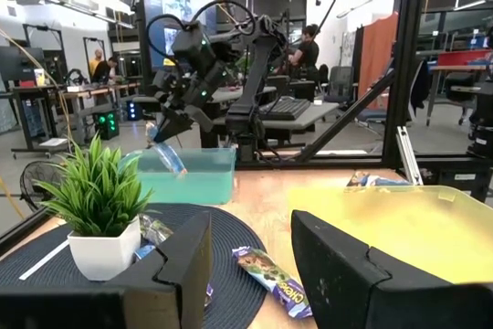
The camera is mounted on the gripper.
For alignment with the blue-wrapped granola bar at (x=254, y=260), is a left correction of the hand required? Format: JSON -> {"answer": false}
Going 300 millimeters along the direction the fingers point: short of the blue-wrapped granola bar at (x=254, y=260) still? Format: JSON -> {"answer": false}
